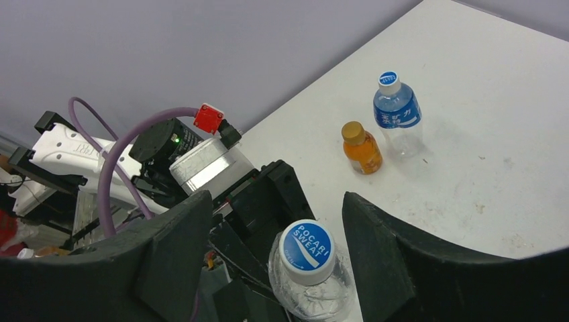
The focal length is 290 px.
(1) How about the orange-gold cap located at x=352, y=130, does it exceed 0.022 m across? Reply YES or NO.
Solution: YES
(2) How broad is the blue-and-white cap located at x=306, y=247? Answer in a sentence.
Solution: The span of the blue-and-white cap located at x=306, y=247 from edge to edge is 0.03 m.
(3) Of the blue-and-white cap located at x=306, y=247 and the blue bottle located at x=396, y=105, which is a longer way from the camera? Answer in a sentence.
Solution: As for the blue-and-white cap located at x=306, y=247 and the blue bottle located at x=396, y=105, the farther away is the blue bottle.
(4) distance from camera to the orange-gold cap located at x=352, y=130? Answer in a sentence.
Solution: In camera coordinates, the orange-gold cap located at x=352, y=130 has a depth of 0.53 m.
